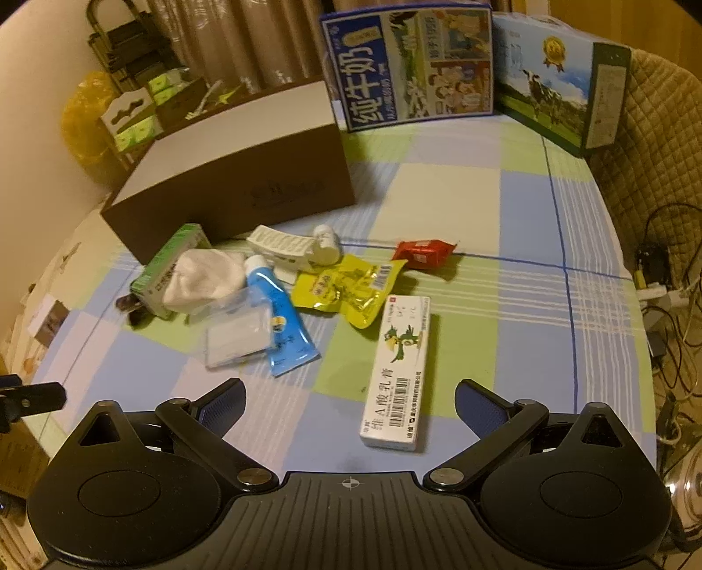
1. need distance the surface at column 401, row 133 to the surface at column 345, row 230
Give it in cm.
25.1 centimeters
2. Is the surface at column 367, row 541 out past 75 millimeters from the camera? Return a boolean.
false
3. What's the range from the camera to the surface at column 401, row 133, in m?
0.501 meters
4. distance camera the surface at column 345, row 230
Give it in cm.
38.2 centimeters
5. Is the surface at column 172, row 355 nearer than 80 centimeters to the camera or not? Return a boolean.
true
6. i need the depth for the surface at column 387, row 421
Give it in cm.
21.7 centimeters
